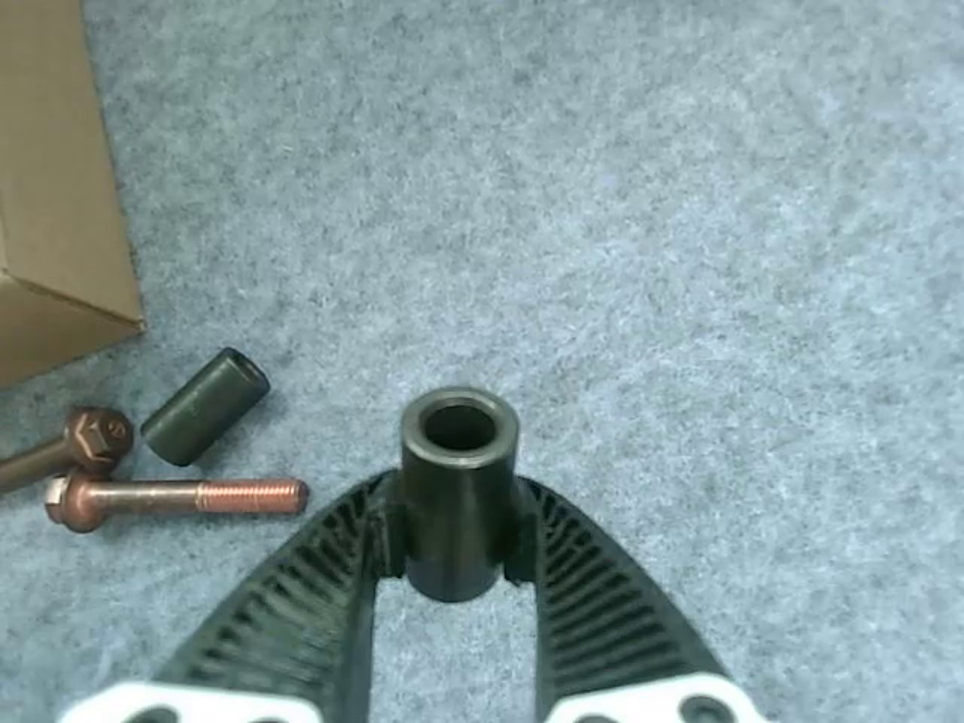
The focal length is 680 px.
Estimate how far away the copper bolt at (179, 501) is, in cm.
19.8
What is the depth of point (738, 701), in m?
0.075
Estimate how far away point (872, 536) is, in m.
0.172
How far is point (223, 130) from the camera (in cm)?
23.3
